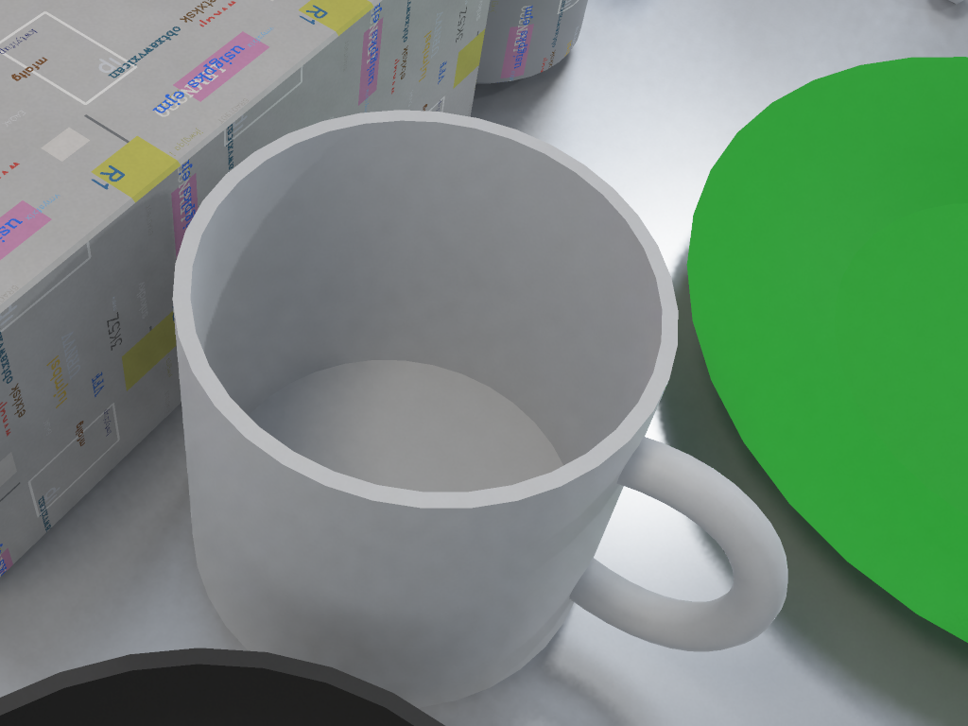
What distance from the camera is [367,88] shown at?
0.32m

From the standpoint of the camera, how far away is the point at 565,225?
0.900 feet

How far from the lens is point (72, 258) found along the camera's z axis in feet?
0.81

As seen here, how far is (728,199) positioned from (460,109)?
7.8 cm

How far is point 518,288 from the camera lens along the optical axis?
0.976ft

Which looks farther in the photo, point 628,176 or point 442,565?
point 628,176

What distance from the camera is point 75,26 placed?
0.913 ft

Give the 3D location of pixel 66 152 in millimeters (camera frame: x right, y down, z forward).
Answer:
(-80, -40, 258)

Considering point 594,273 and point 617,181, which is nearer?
point 594,273

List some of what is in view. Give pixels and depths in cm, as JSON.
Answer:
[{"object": "mug", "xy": [436, 376], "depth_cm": 32.9}]

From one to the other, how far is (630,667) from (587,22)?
215mm

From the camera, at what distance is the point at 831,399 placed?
337 mm

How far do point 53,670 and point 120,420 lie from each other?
0.180 feet

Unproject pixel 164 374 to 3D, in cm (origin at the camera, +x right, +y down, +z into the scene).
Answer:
(-7.2, 0.3, 30.3)

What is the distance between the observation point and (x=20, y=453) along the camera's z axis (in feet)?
0.88

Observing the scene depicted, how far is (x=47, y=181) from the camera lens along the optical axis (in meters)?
0.25

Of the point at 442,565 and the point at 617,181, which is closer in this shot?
the point at 442,565

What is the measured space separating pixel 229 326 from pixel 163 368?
3.1 cm
